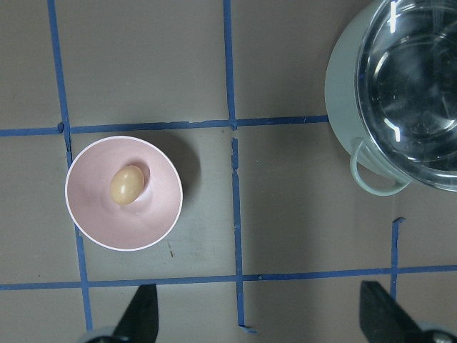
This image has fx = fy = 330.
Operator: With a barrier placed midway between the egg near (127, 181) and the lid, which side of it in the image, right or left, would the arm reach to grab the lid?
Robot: right
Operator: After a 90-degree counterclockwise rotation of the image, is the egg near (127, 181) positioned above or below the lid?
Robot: below
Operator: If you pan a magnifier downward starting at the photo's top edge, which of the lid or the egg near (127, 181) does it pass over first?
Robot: the lid
